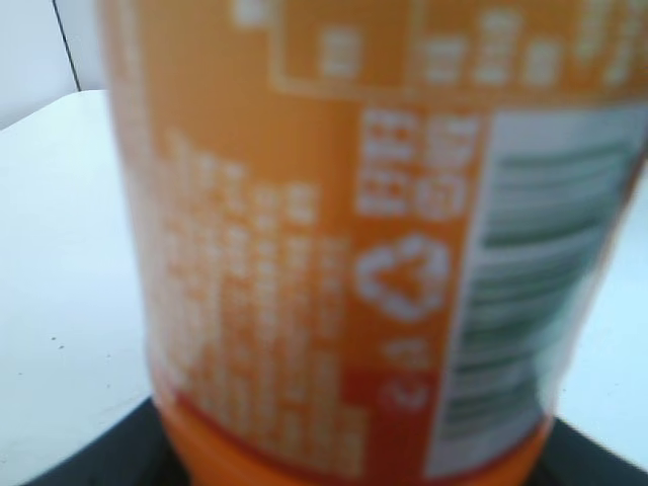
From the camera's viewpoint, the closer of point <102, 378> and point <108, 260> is point <102, 378>.
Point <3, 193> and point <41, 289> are 151 mm apart.
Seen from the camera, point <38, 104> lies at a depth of 582 mm.
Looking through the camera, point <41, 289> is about 274 mm away.
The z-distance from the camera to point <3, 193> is 381 mm.
